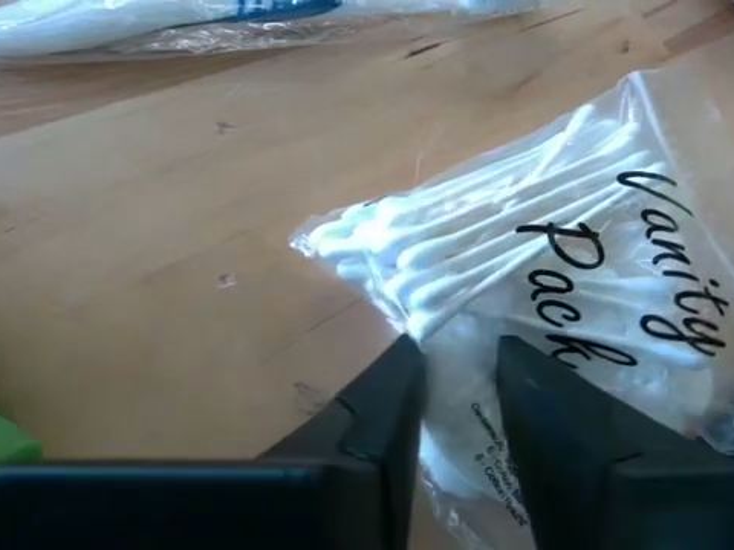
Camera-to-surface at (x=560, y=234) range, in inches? 4.1 inches
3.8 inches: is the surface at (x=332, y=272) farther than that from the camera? yes
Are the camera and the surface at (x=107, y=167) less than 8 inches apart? yes
